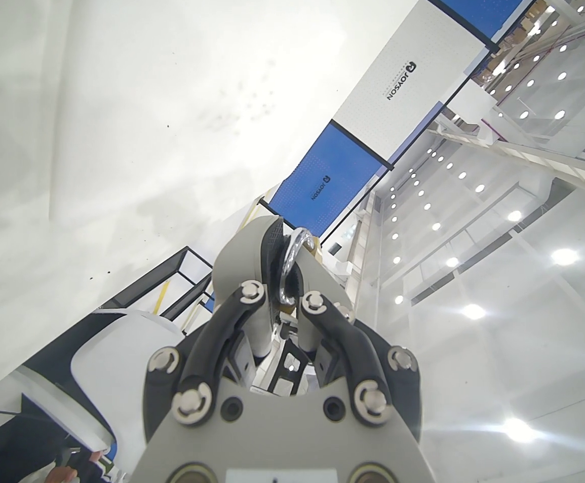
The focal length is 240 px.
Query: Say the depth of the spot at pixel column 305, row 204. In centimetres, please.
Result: About 354 centimeters
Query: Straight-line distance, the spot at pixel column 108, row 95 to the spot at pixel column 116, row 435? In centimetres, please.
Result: About 50 centimeters
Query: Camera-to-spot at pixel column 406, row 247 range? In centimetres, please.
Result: About 1112 centimeters
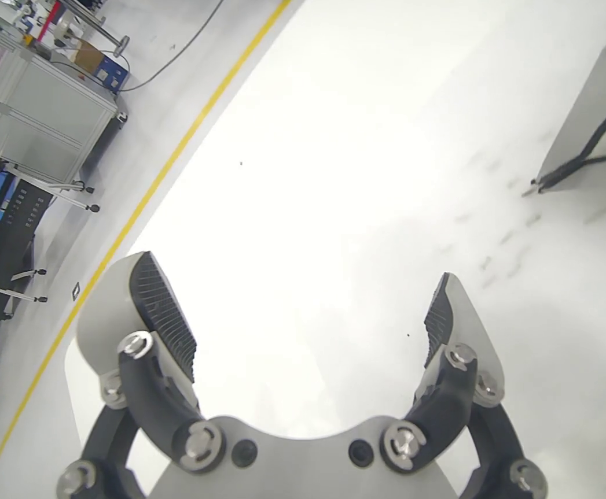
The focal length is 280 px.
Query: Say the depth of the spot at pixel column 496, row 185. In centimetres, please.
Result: About 18 centimeters
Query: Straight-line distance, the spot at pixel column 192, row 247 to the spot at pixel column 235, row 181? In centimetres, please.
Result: About 9 centimeters
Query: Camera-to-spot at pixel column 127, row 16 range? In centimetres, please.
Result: About 389 centimeters
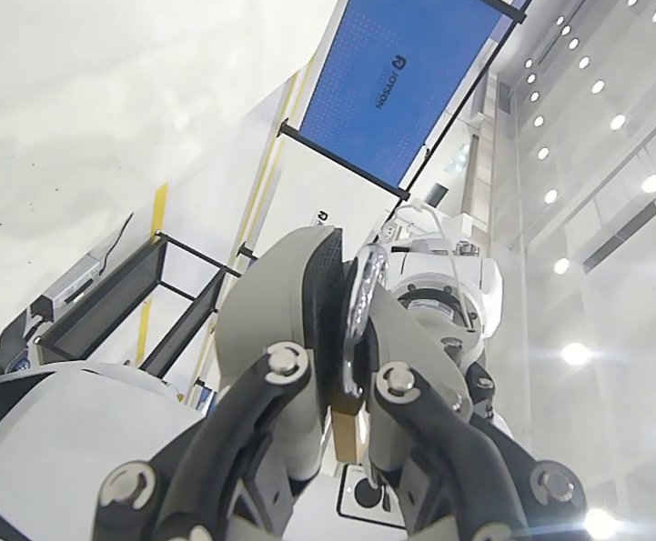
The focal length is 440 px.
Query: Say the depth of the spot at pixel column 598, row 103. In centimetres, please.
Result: About 1023 centimeters
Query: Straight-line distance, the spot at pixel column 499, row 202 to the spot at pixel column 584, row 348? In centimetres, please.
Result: About 441 centimeters
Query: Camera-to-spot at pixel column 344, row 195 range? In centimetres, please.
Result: About 394 centimeters
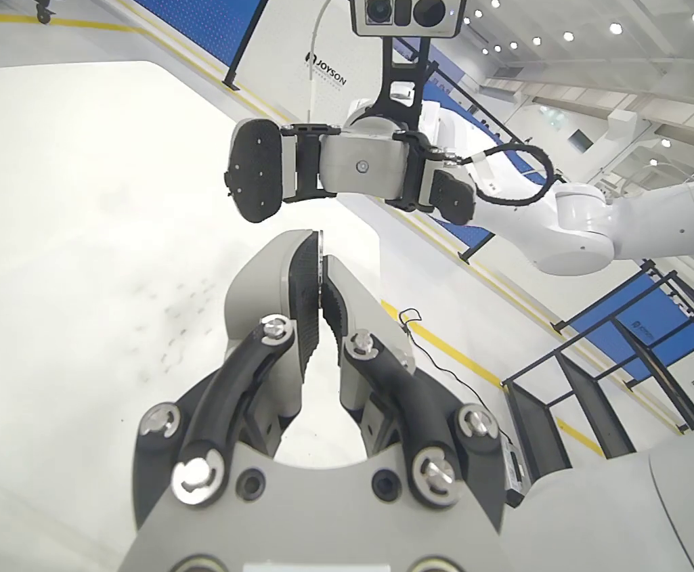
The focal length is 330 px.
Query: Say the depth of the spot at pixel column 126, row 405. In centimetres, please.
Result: About 21 centimeters
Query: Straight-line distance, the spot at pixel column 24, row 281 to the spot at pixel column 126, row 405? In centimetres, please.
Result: About 12 centimeters
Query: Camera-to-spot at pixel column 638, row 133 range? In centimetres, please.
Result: About 481 centimeters
